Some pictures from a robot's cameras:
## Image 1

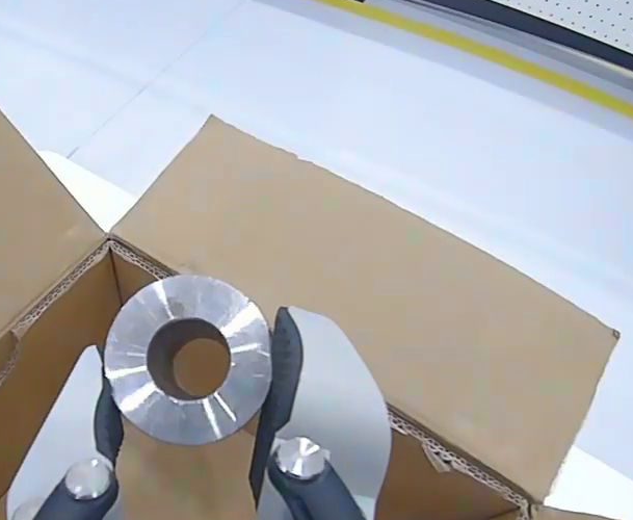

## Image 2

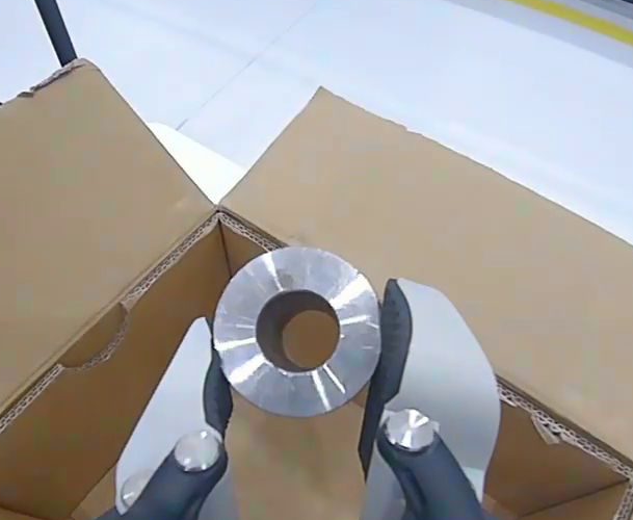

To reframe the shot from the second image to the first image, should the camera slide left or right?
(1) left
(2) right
2
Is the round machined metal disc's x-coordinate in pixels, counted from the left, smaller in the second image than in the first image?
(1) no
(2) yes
1
